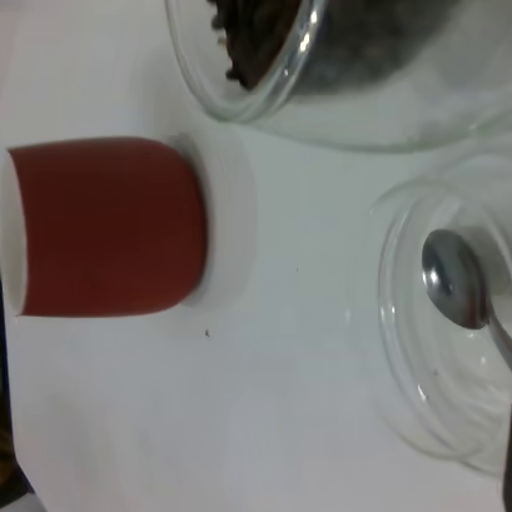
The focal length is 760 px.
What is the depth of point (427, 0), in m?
0.150
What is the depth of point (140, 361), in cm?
50.2
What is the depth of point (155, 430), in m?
0.486
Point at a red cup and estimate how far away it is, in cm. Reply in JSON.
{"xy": [110, 228], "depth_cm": 35.2}
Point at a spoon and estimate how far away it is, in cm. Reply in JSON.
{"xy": [458, 281], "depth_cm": 21.1}
